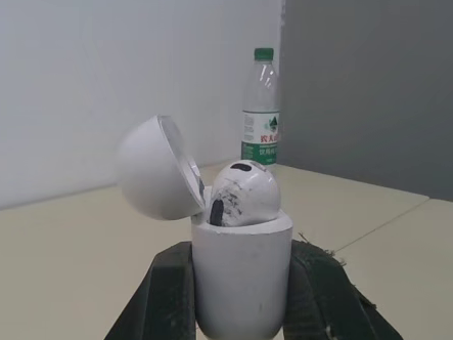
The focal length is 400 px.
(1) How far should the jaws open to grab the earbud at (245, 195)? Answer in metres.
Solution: 0.013 m.
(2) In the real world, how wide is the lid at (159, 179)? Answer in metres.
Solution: 0.015 m.
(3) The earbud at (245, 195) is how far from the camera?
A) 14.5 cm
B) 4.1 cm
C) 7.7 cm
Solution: C)
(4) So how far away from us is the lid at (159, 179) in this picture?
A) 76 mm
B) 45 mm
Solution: A)
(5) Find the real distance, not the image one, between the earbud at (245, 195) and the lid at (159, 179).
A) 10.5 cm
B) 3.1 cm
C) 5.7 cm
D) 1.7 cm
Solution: D)
